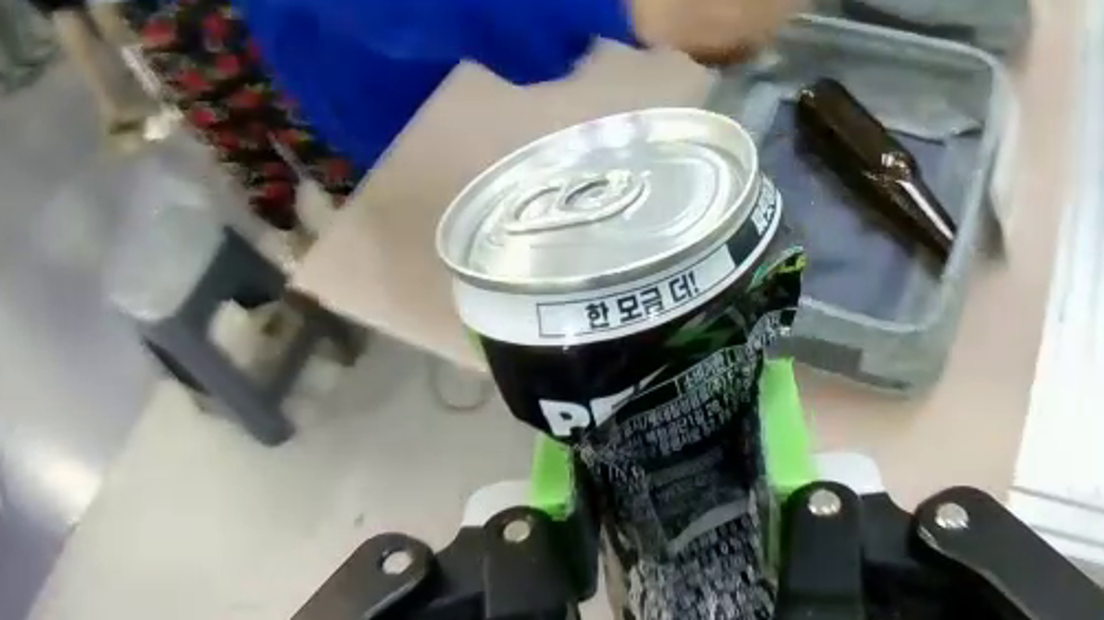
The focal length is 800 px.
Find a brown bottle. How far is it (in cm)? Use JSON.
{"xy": [858, 148], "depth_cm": 60.2}
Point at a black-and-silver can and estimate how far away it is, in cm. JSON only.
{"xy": [623, 258], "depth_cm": 10.6}
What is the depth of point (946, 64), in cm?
62.9
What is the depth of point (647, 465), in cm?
12.1
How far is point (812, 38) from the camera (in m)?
0.674
